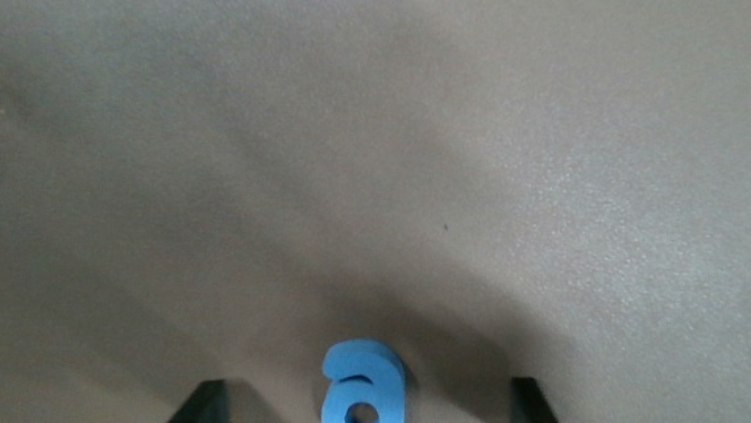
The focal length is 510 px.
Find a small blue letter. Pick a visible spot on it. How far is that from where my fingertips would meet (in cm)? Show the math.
Where the fingertips would meet: at (369, 388), depth ≈ 16.4 cm
Small blue letter: at (364, 370), depth ≈ 14.3 cm
Ahead = object depth - fingertip depth = 14.3 - 16.4 = -2.1 cm
Right of the fingertips ≈ 0.0 cm
Down from the fingertips ≈ -1.2 cm
Distance = sqrt(ahead^2 + right^2 + down^2) = sqrt((-2.1)^2 + 0.0^2 + (-1.2)^2) = 2.4 cm
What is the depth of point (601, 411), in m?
0.150
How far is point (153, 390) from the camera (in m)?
0.154
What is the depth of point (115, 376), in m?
0.153
